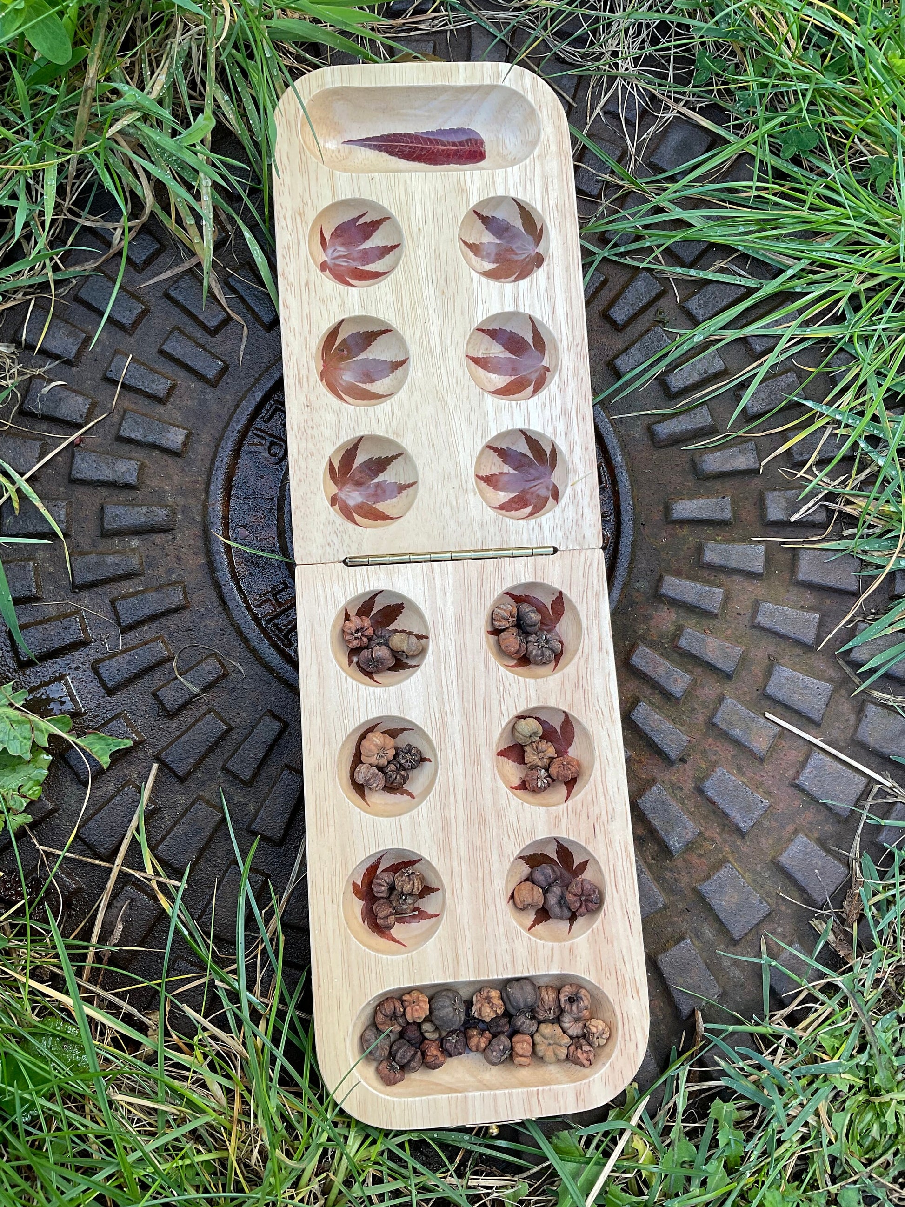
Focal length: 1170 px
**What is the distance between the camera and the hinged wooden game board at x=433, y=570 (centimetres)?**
It's about 48.4cm away.

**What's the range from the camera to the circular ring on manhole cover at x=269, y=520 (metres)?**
Depth: 0.514m.

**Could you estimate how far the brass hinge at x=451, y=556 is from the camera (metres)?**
The camera is 0.486m from the brass hinge at x=451, y=556.

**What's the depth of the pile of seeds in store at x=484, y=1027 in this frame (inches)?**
It's roughly 19.0in from the lens.

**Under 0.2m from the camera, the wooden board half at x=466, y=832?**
no

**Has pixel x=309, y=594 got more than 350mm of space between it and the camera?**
yes

